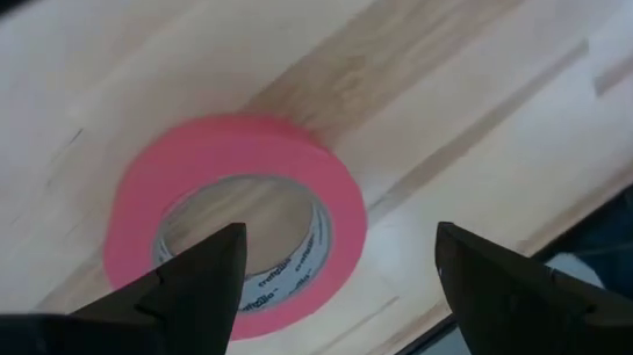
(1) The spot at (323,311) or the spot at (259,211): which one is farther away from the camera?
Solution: The spot at (323,311)
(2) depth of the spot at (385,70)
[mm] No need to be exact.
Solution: 181 mm
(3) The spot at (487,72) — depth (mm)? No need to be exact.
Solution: 199 mm
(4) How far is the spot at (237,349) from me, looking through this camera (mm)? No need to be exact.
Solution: 247 mm
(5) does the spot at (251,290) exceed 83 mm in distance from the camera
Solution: Yes
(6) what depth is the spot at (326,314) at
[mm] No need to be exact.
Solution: 257 mm
